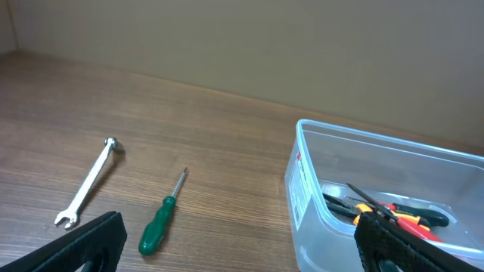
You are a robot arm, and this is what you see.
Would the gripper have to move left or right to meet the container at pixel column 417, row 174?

right

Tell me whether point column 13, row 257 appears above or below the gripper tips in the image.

below

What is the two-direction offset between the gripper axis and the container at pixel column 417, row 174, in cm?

right 27.2 centimeters, down 14.7 centimeters

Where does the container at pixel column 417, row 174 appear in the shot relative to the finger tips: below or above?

above

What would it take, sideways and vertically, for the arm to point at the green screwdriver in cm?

left 8.9 centimeters, down 12.4 centimeters

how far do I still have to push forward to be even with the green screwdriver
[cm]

~11.2 centimeters

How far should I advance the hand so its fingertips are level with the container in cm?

~24.4 centimeters

